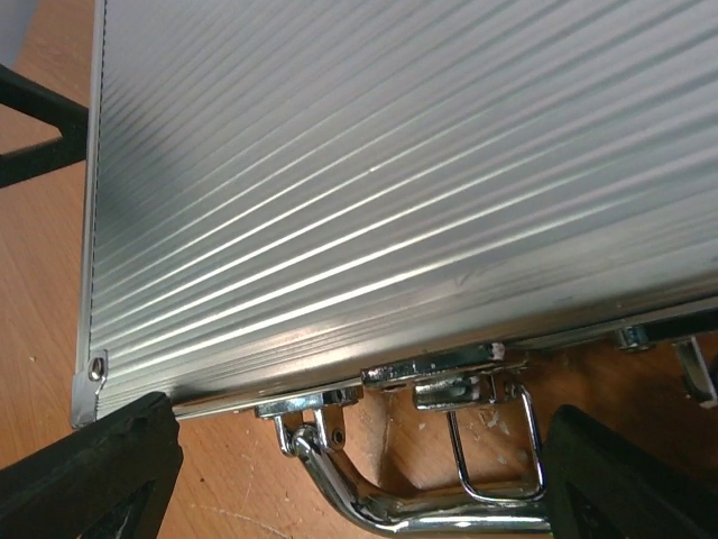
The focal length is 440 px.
1. How far is point column 500, row 448 from where the picture was taken in metres? Tell me briefly.
Depth: 0.112 meters.
2. Could you tell me how far apart point column 660, row 34 and point column 291, row 262 really are in metres? Tell me briefly.
Best guess: 0.077 meters.
3. At what distance from the camera does point column 291, row 262 appear in metres? Tell me briefly.
0.098 meters.
4. Is point column 660, row 34 less than 0.04 meters out from the lens? (yes/no)
no
5. I want to know how far point column 66, row 405 is from the camera. Give it in metres. Tell me briefly.
Looks like 0.262 meters.
6. Estimate depth: point column 361, row 153. Give it in metres. Tell me briefly.
It's roughly 0.093 meters from the lens.
7. Please report the distance between the lens and point column 340, row 60. Give it in metres. Tell me briefly.
That's 0.101 meters.
